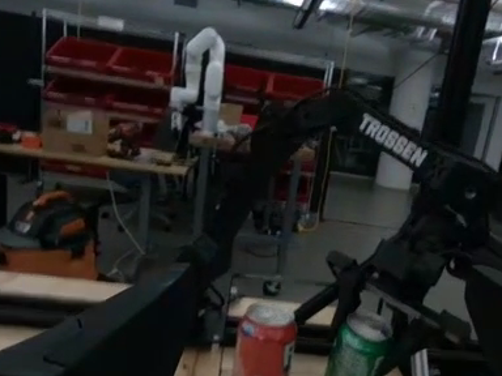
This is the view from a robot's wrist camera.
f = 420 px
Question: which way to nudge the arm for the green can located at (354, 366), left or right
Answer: Right.

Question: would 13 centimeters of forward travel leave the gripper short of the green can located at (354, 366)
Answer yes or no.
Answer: Yes.

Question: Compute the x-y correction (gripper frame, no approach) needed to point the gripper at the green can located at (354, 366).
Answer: 5.3 centimeters right and 26.5 centimeters down.

